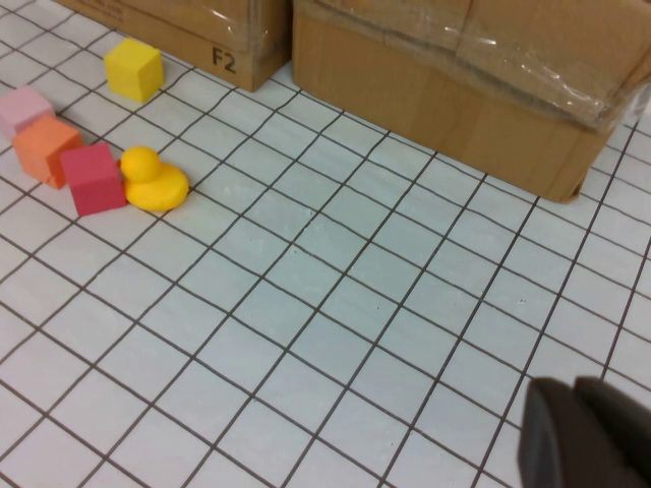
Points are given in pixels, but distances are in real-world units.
* **the spot at pixel <294, 360> to the spot at pixel <527, 175> dist:** 25 cm
* **true distance the spot at pixel <246, 198> to the spot at pixel <110, 285>:** 12 cm
* **the spot at pixel <246, 198> distance from lens:** 49 cm
* **the spot at pixel <527, 175> distance to camera:** 51 cm
* **the spot at pixel <395, 326> observed depth:** 43 cm
* **the spot at pixel <110, 285> range from camera:** 43 cm
* **viewer distance to the spot at pixel <26, 373>:** 38 cm
